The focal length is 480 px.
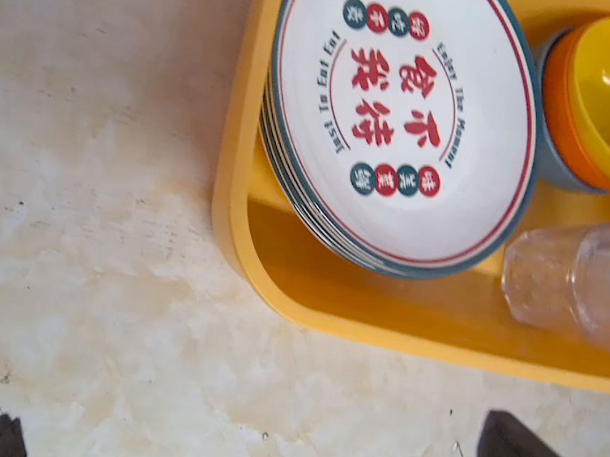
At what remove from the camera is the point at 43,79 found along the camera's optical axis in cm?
21.9

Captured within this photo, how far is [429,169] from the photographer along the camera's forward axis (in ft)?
1.02

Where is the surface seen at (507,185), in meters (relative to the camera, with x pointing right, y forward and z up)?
(0.127, 0.325, 0.028)

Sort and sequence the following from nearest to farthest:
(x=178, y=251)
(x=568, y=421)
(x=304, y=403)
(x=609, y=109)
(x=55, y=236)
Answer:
1. (x=55, y=236)
2. (x=178, y=251)
3. (x=304, y=403)
4. (x=609, y=109)
5. (x=568, y=421)

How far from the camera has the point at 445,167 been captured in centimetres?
31.6

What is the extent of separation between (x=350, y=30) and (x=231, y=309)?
169 mm

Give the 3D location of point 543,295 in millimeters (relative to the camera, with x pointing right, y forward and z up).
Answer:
(155, 348, -39)

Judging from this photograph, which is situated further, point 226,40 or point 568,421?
point 568,421

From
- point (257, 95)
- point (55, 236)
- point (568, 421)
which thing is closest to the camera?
point (257, 95)

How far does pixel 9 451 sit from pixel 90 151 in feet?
0.56

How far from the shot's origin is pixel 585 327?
32.9cm

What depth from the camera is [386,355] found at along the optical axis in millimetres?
326

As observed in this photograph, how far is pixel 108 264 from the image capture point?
0.24 m

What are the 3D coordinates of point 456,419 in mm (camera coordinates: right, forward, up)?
(99, 355, -118)

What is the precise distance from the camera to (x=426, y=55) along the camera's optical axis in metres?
0.31

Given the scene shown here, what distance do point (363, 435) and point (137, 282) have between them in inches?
6.58

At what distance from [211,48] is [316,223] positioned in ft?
0.37

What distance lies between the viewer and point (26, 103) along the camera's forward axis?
8.47 inches

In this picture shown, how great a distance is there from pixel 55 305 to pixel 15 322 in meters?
0.02

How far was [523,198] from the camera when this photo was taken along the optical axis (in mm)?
324

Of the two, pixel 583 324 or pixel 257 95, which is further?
pixel 583 324

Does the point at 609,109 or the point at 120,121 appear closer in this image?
the point at 120,121

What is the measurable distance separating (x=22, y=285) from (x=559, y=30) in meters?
0.38
